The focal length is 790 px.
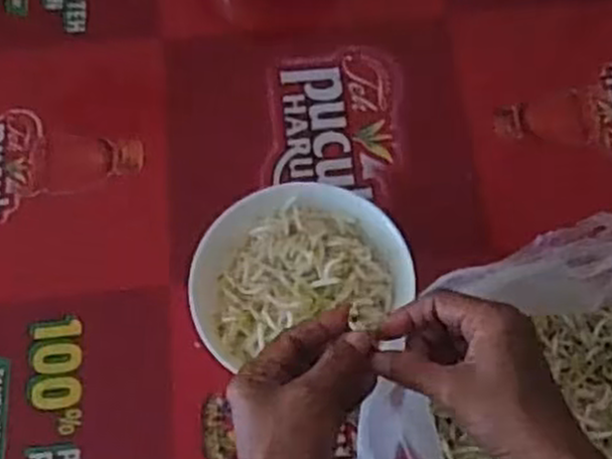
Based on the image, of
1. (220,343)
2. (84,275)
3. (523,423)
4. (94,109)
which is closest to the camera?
(523,423)

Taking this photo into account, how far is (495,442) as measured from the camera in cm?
36.8

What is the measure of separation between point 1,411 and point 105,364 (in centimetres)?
7.4

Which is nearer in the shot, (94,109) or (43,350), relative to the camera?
(43,350)

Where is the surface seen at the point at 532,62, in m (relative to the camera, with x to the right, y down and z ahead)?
(0.187, -0.138, 0.653)

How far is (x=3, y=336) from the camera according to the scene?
1.812 feet

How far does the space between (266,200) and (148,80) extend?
0.172 meters

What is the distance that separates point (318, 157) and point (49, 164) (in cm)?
20.6

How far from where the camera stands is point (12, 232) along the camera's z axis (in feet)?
1.945

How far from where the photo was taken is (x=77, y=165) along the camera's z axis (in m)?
0.616

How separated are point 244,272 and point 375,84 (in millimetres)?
209

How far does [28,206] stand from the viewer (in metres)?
0.604

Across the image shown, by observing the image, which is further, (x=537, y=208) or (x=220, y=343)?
(x=537, y=208)

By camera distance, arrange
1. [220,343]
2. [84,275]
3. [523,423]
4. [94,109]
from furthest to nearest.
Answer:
[94,109] > [84,275] > [220,343] > [523,423]

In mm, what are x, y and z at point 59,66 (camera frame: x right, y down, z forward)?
(-198, -131, 656)

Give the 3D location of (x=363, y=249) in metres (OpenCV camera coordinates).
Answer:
(0.039, 0.014, 0.528)

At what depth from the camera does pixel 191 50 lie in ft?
2.173

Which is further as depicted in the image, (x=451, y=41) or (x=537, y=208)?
(x=451, y=41)

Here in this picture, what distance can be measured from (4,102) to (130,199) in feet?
0.455

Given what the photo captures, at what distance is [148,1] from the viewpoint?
688mm

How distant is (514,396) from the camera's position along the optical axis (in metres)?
0.368

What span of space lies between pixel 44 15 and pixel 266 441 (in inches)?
18.36

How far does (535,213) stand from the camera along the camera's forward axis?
584mm
